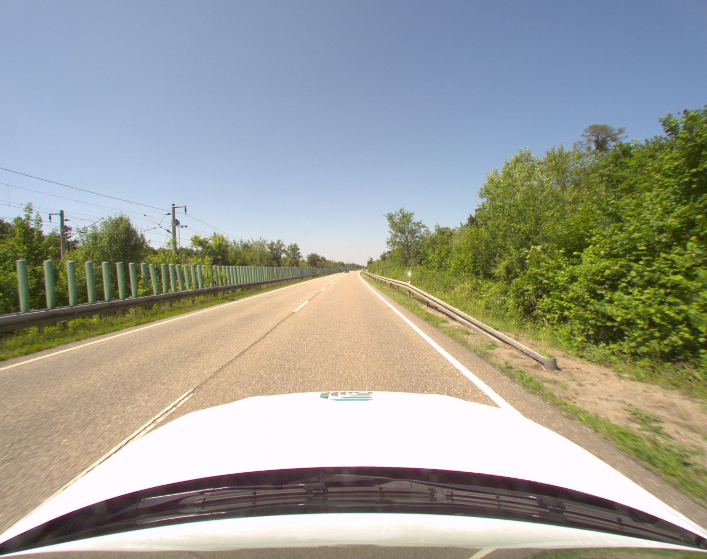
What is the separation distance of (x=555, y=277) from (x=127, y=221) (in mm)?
18368

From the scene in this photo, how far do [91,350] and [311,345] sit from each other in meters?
4.43

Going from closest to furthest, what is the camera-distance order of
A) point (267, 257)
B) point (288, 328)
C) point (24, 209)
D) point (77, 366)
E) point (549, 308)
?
point (77, 366), point (288, 328), point (549, 308), point (24, 209), point (267, 257)

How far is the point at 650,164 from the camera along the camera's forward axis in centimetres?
681

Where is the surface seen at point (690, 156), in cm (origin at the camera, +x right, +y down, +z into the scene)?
(569, -207, 571)

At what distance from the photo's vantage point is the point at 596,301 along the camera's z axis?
6953 mm

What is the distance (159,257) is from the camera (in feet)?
65.4

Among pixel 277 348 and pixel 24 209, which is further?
pixel 24 209

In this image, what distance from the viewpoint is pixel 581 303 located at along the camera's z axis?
749 cm

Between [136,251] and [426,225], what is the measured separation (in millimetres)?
27150

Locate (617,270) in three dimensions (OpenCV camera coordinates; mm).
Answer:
(5302, -181, 6824)

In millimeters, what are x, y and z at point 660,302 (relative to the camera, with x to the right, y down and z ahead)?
(5125, 367, 5731)

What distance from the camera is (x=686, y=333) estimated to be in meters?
5.43

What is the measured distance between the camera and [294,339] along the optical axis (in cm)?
725

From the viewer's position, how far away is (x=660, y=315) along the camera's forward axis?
18.1 feet

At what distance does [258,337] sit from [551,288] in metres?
8.21

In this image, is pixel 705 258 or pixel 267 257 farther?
pixel 267 257

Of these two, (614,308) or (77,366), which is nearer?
(77,366)

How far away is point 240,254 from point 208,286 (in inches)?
546

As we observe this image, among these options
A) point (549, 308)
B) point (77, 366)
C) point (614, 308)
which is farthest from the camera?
point (549, 308)

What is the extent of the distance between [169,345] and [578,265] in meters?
9.58

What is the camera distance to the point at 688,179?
590 cm

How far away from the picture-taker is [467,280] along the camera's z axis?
16.8 meters
